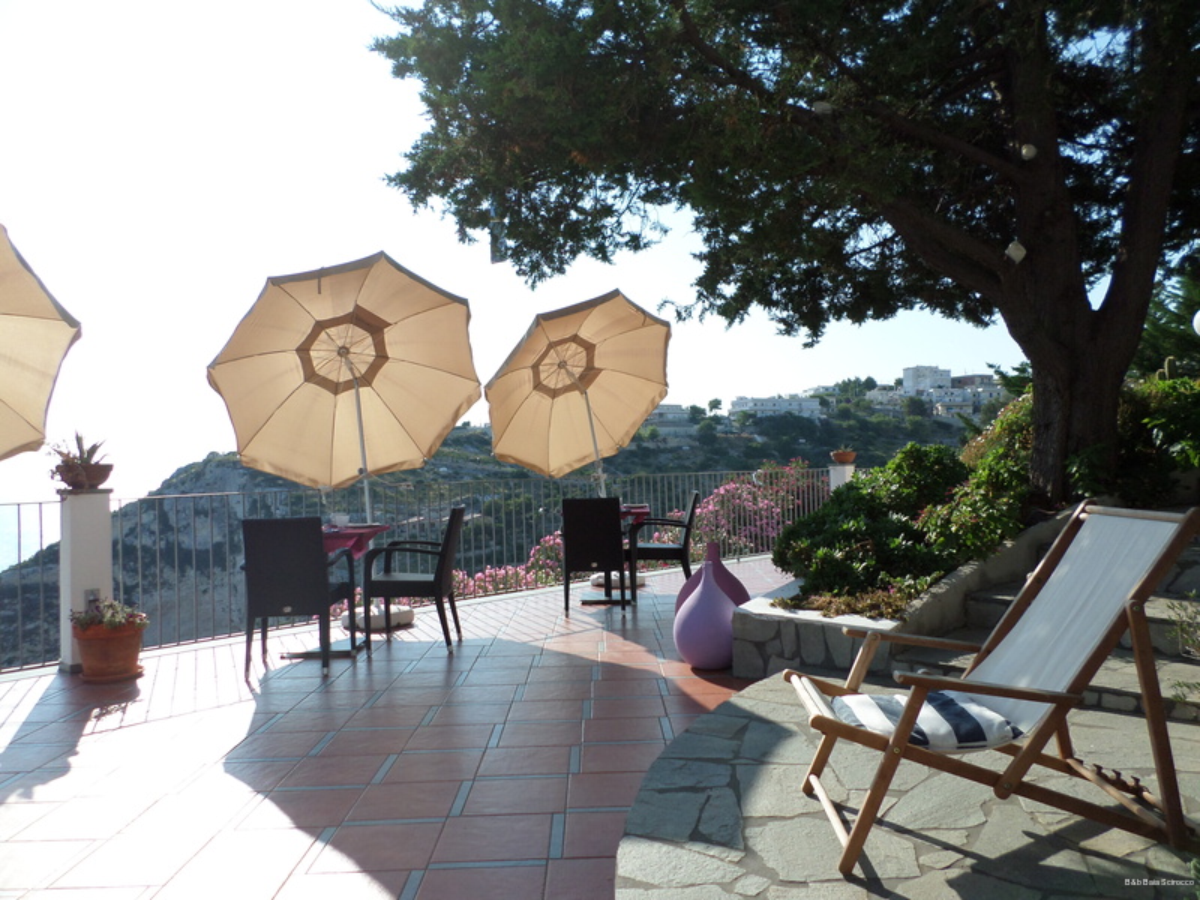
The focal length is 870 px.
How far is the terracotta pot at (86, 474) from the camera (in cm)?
522.5
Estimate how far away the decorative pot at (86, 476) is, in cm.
522.5
